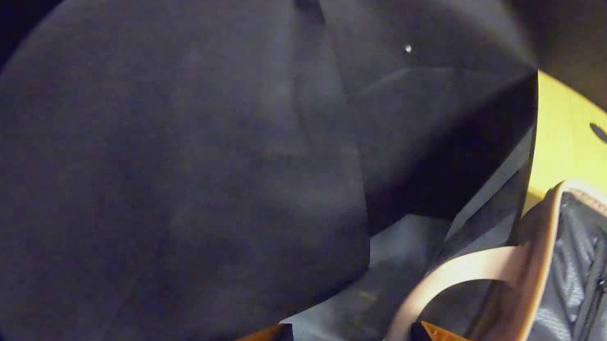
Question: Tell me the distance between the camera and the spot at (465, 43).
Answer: around 35 cm

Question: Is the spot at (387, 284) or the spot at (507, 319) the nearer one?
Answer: the spot at (507, 319)

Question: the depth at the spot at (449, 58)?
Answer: around 39 cm

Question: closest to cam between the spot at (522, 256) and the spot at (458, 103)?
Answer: the spot at (522, 256)

